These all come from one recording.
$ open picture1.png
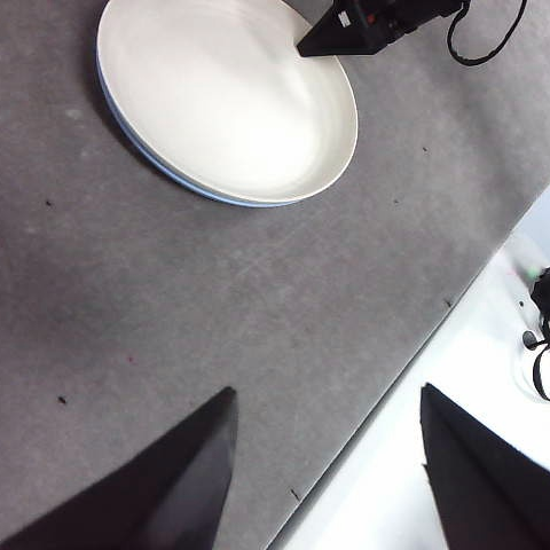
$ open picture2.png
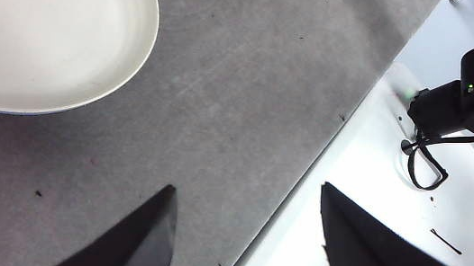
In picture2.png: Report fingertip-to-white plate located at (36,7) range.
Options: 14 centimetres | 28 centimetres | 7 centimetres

28 centimetres

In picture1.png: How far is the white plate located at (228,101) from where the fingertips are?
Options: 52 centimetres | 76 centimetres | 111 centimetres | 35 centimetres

35 centimetres

